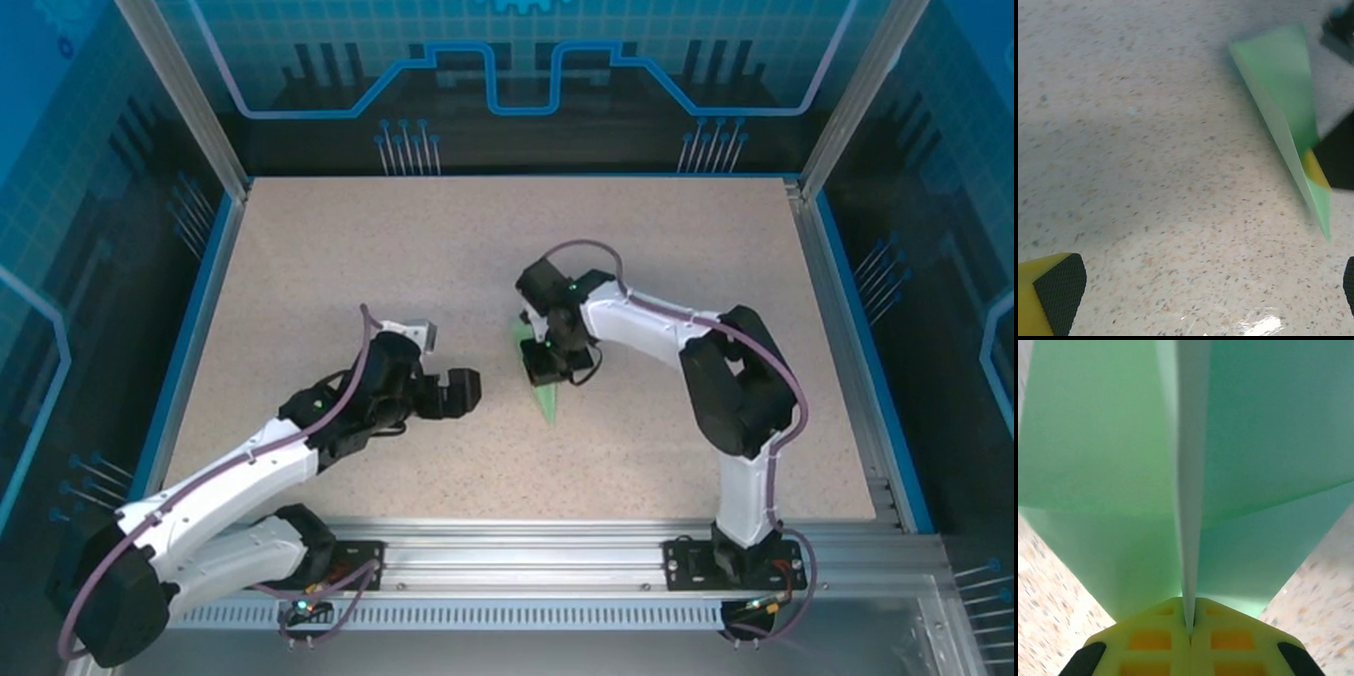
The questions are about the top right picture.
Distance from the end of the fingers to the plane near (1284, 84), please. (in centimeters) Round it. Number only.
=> 20
